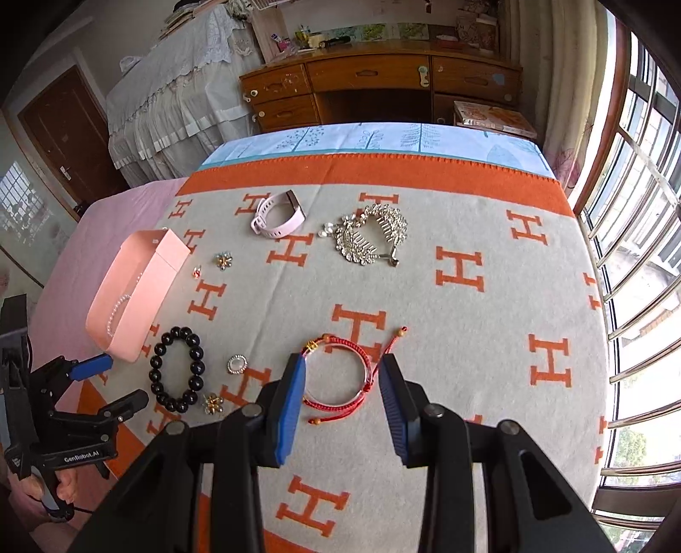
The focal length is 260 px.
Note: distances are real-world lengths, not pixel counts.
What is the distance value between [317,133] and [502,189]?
1.081ft

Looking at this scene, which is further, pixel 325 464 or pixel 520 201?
pixel 520 201

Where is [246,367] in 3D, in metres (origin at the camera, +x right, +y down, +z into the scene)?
(-0.085, 0.066, 0.214)

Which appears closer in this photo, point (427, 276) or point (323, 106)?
point (427, 276)

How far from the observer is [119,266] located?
29.8 cm

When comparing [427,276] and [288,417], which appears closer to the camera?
[288,417]

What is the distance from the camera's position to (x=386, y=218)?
25.4 centimetres

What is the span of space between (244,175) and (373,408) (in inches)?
15.33

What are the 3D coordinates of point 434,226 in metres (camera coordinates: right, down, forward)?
(0.096, -0.069, 0.251)

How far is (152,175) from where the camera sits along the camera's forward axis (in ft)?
4.528

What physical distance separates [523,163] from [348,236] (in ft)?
0.975

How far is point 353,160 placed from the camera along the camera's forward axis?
1.104 feet

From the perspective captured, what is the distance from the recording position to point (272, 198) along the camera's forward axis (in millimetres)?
302

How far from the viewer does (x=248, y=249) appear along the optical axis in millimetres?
286

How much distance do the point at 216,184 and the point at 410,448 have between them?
0.464 m

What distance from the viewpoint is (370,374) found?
0.189 m

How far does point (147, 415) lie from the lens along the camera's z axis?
206mm
